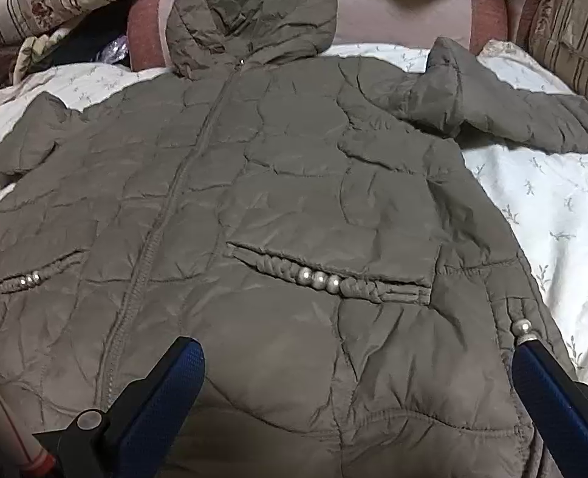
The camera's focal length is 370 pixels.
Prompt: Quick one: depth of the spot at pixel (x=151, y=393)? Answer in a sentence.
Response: The spot at pixel (x=151, y=393) sits 8.1 cm from the camera.

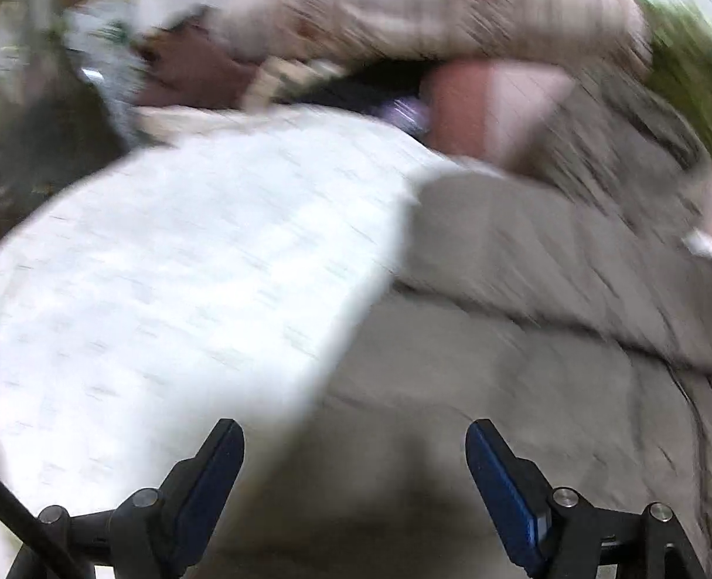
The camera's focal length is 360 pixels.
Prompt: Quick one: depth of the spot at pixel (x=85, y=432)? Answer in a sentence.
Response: The spot at pixel (x=85, y=432) sits 18.1 cm from the camera.

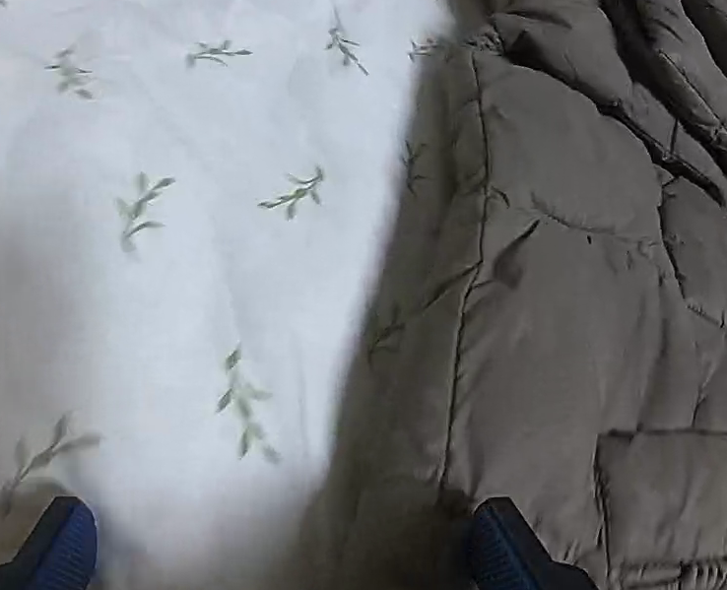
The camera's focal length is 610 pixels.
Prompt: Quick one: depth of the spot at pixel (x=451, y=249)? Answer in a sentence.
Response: The spot at pixel (x=451, y=249) sits 16.0 cm from the camera.

